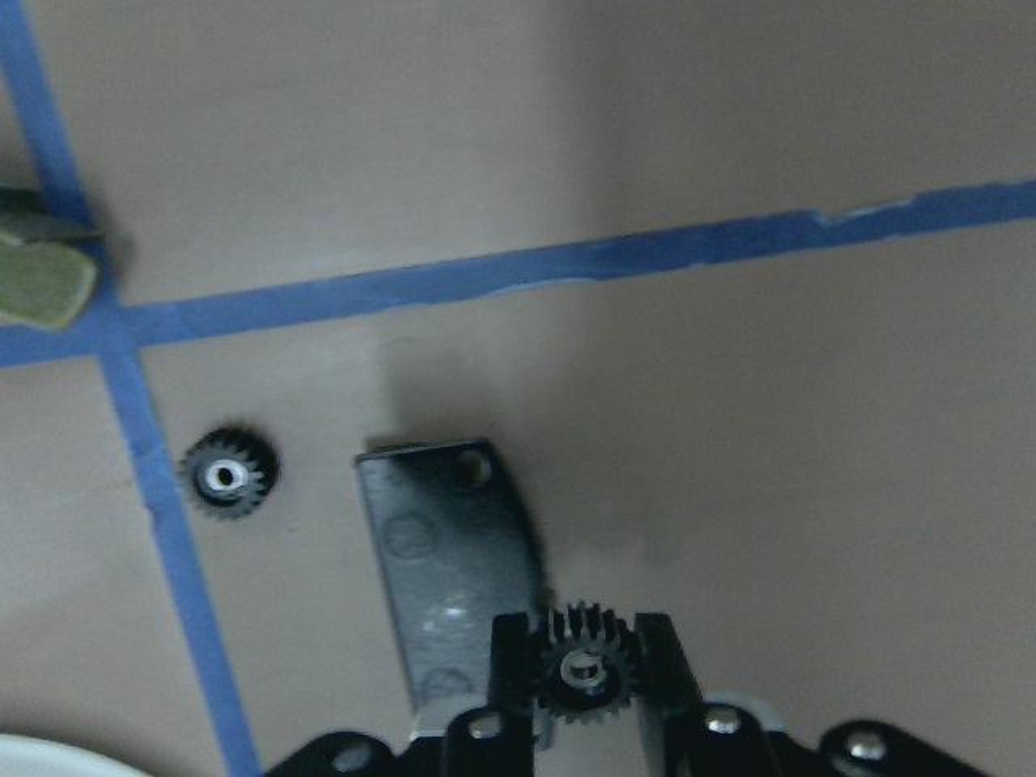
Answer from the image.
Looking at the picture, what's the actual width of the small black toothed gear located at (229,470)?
~0.023 metres
